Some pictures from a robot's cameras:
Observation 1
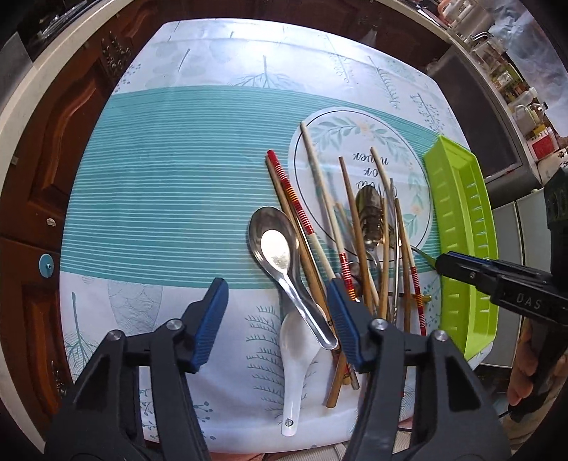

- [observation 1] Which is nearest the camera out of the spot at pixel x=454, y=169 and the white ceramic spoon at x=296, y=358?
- the white ceramic spoon at x=296, y=358
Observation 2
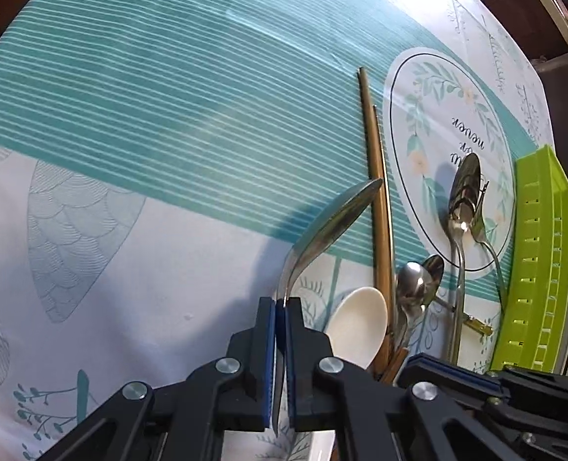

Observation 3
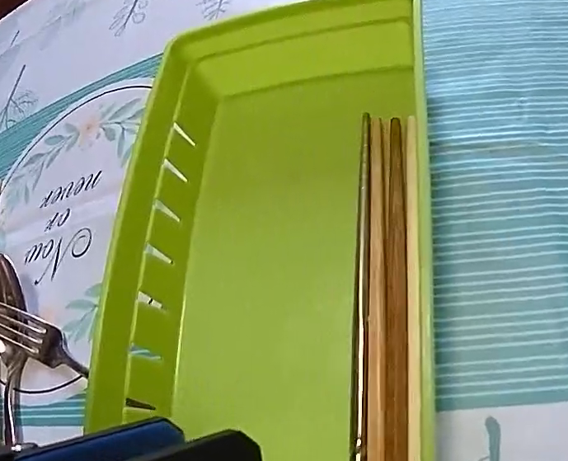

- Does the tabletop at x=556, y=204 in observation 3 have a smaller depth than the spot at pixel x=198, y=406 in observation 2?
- no
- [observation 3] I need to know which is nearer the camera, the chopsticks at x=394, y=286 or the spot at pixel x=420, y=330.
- the spot at pixel x=420, y=330
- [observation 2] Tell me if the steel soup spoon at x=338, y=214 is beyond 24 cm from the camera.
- no
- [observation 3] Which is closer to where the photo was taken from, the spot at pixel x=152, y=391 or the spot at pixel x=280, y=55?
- the spot at pixel x=152, y=391
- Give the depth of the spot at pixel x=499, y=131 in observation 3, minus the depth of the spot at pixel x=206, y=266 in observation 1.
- 2.7 cm
